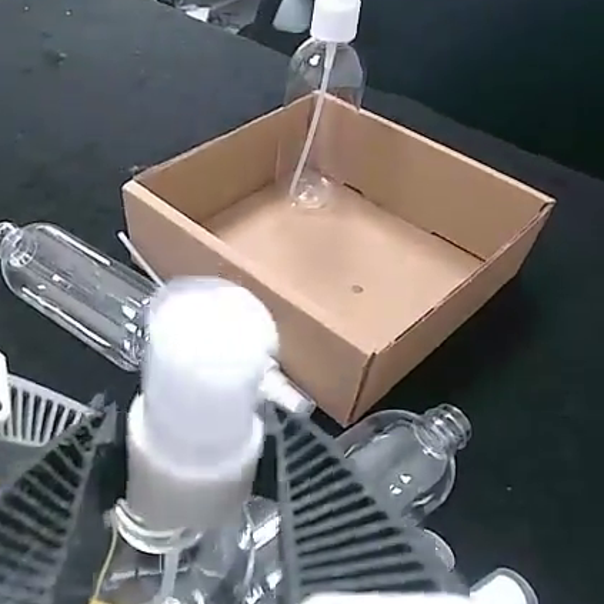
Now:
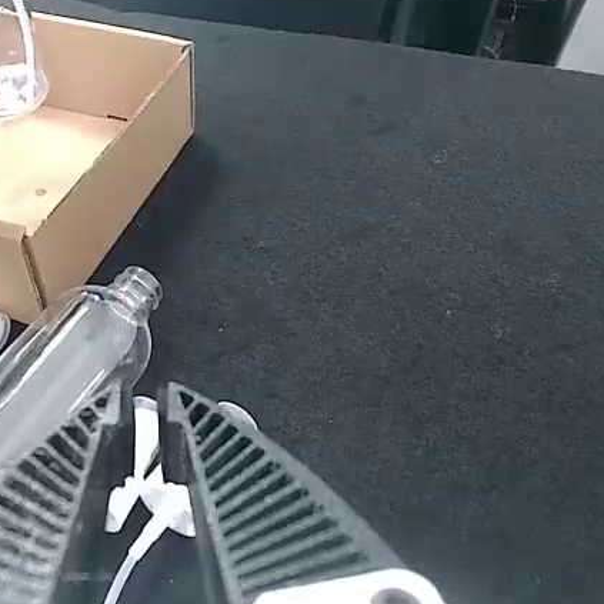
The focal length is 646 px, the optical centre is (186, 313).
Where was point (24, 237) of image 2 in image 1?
[373, 354]
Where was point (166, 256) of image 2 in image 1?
[466, 391]
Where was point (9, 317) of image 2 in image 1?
[316, 403]
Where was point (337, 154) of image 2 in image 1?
out of view
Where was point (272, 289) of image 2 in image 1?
[568, 463]
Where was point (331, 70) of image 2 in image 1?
out of view
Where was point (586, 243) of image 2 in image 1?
out of view
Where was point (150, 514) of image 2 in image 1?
out of view
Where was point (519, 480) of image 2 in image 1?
out of view
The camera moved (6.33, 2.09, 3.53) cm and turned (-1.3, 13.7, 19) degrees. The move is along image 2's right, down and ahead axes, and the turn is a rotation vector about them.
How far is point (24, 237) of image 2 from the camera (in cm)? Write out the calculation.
Match in image 1: (373, 354)
Lens distortion: small
Without the rotation = (373, 354) rotated by (1.3, -13.7, -19) degrees = (217, 302)
Disparity in x = 217 − 24 = 193 px
Pixels from centre = 217 − 186 = 31 px
Depth = (focal length × move right − pixels from centre × move ahead) ÷ disparity = (646 × 6.33 − 31 × 3.53) ÷ 193 = (4089.18 − 109.43) ÷ 193 = 3979.75 ÷ 193 = 20.6 cm
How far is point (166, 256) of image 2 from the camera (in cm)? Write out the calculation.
Match in image 1: (466, 391)
Lens distortion: small
Without the rotation = (466, 391) rotated by (1.3, -13.7, -19) degrees = (306, 307)
Disparity in x = 306 − 166 = 140 px
Pixels from centre = 306 − 186 = 120 px
Depth = (focal length × move right − pixels from centre × move ahead) ÷ disparity = (646 × 6.33 − 120 × 3.53) ÷ 140 = (4089.18 − 423.6) ÷ 140 = 3665.58 ÷ 140 = 26.2 cm
